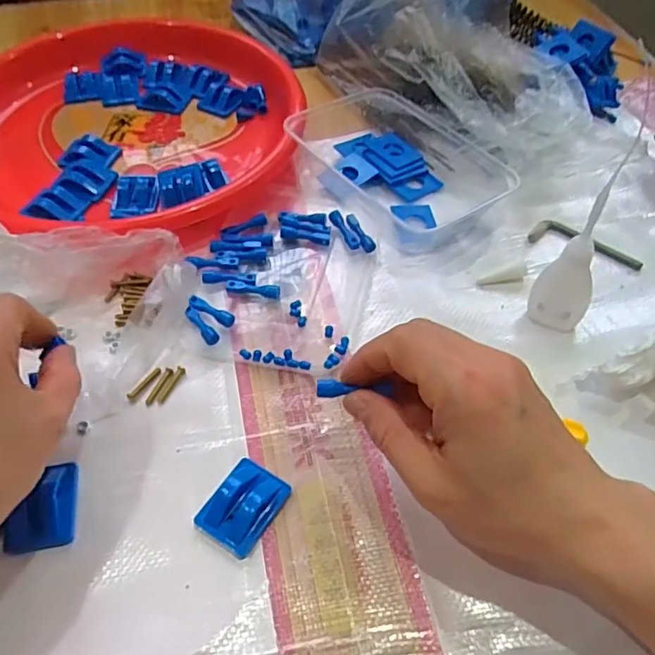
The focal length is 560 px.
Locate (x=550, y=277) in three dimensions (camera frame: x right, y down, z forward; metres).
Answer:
(0.143, -0.032, 0.361)

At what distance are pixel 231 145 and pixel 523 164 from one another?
0.809 ft

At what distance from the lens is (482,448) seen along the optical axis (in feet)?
0.759

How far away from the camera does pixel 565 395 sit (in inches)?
13.90

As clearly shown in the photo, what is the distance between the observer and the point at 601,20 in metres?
0.677

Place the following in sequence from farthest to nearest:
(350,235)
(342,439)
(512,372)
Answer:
(350,235) > (342,439) > (512,372)

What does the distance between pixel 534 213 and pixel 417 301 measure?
0.137m

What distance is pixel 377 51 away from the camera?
19.34 inches

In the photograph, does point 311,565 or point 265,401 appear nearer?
point 311,565

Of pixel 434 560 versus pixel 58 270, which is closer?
pixel 434 560

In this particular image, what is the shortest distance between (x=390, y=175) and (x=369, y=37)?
13.3 centimetres

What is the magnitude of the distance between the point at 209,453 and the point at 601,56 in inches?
20.43

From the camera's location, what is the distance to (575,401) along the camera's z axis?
1.149ft

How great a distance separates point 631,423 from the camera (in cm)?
34.1

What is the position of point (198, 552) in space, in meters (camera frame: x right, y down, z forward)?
(-0.067, 0.116, 0.292)

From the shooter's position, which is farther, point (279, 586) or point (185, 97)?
point (185, 97)

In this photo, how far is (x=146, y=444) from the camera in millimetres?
328

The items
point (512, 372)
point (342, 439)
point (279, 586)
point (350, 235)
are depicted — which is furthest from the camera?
point (350, 235)

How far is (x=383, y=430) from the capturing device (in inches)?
10.37

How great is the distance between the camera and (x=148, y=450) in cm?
32.6

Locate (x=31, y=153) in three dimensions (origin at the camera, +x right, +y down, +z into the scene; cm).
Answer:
(-25.5, -15.0, 48.6)

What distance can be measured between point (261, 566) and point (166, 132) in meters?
0.387

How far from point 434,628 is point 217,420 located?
163 millimetres
